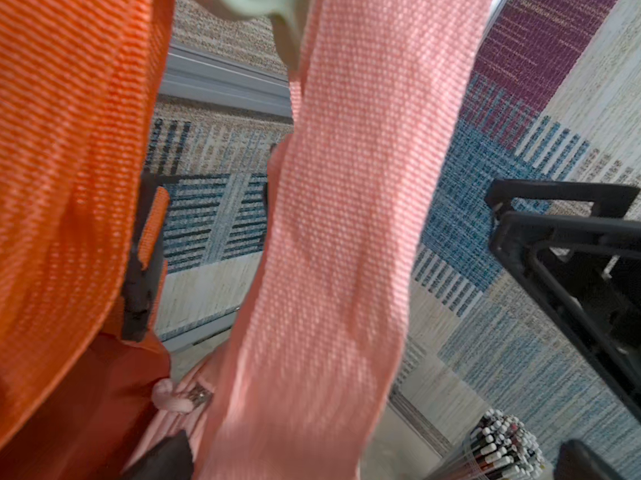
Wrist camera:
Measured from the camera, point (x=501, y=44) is 51.0cm away.
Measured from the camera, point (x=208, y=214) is 51.2cm away.
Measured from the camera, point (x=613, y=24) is 42.6cm away.
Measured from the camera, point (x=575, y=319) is 12.0cm away.
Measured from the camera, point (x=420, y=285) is 64.3cm away.
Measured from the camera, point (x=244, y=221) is 57.3cm away.
